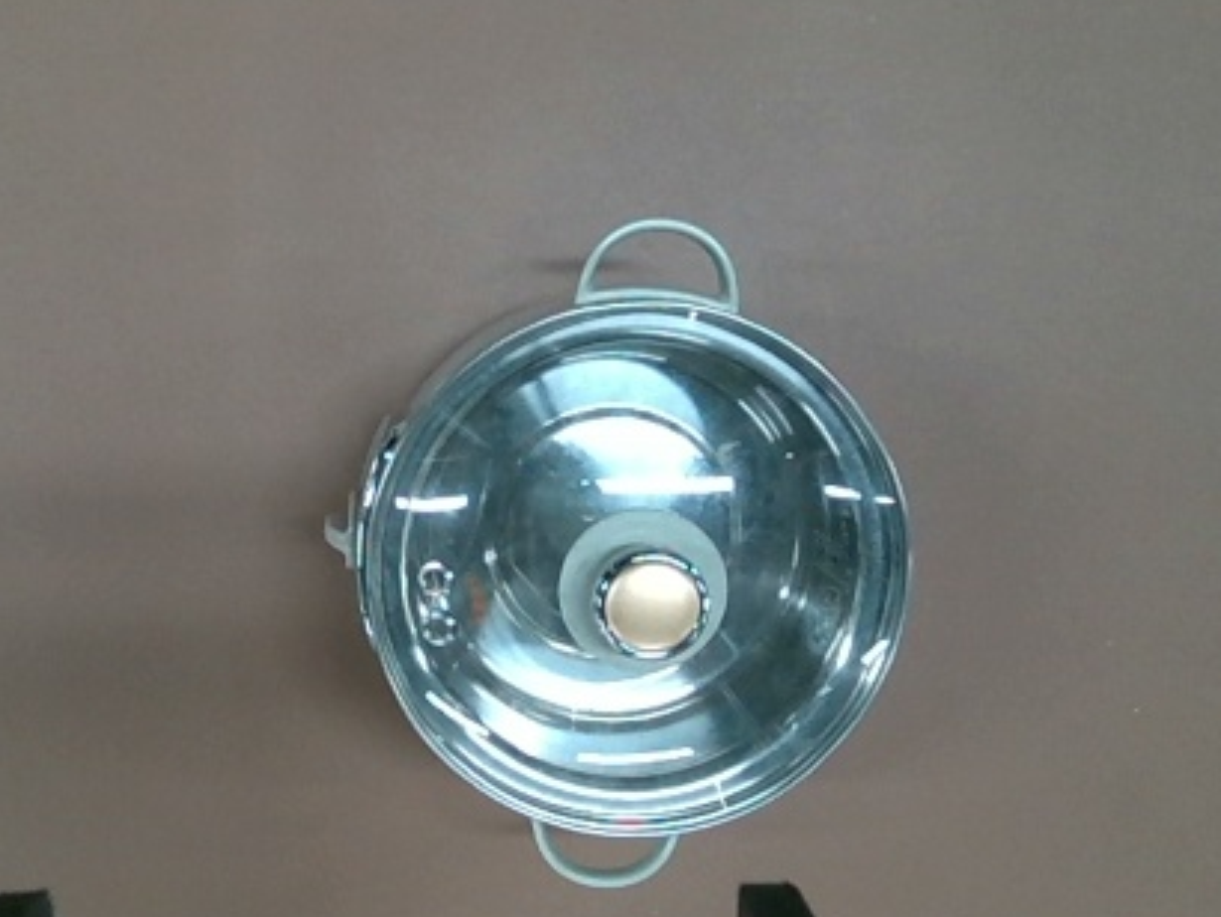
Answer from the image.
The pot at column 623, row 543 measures 238 mm across.
